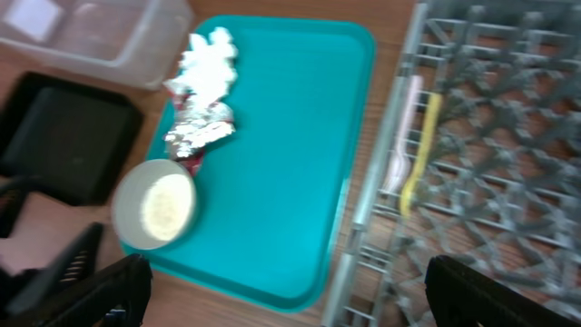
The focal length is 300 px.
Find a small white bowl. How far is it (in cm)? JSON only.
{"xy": [146, 173], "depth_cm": 42.2}
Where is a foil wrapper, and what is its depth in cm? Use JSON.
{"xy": [202, 125], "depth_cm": 42.5}
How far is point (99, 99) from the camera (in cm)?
51.9
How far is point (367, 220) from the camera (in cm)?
29.9
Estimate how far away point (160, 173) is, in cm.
42.9
